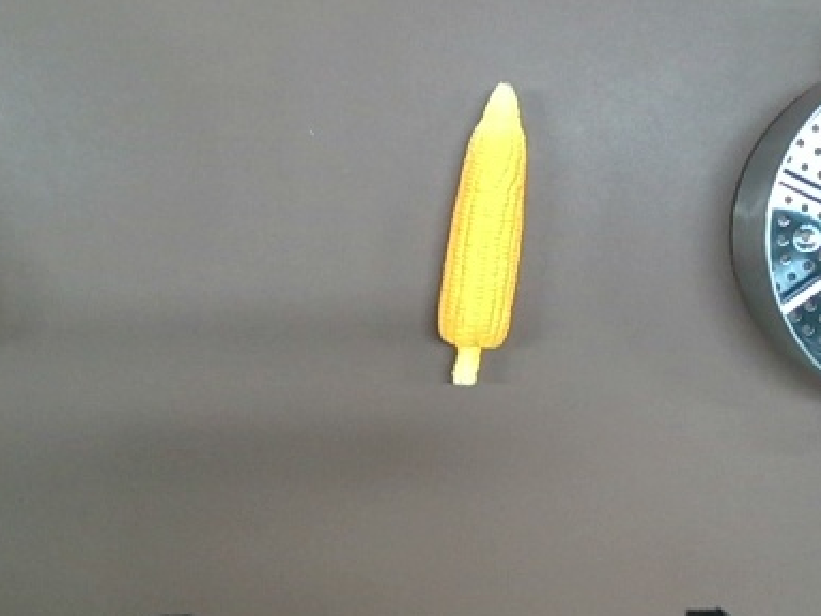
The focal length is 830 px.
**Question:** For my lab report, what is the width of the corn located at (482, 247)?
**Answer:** Around 0.047 metres across.

